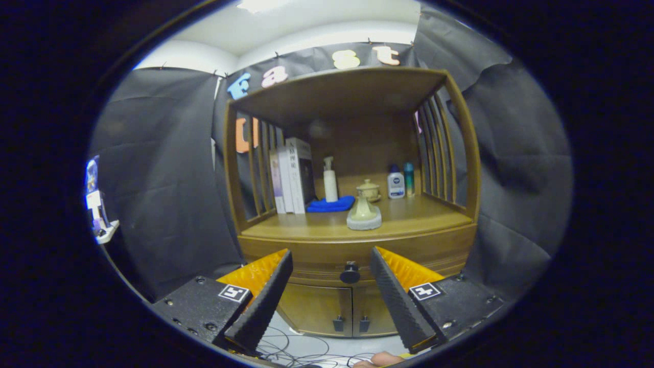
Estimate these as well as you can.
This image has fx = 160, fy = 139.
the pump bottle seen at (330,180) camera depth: 59.7 cm
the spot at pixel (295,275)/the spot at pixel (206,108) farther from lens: The spot at pixel (206,108)
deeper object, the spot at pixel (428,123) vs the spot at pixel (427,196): The spot at pixel (427,196)
